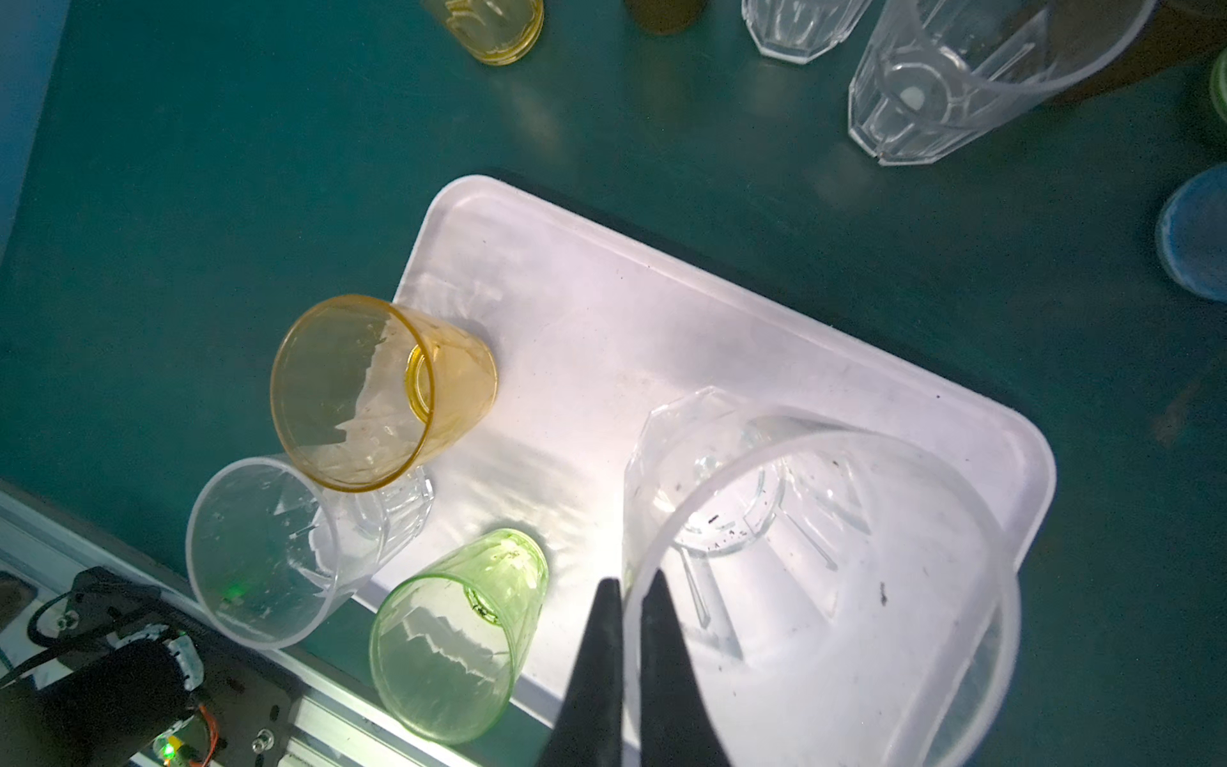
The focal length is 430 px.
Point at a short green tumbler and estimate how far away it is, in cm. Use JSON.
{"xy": [457, 682], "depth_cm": 21.4}
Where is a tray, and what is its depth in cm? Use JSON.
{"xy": [611, 328], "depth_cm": 26.6}
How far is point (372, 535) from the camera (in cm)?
22.1
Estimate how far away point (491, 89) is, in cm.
28.1
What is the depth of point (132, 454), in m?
0.327
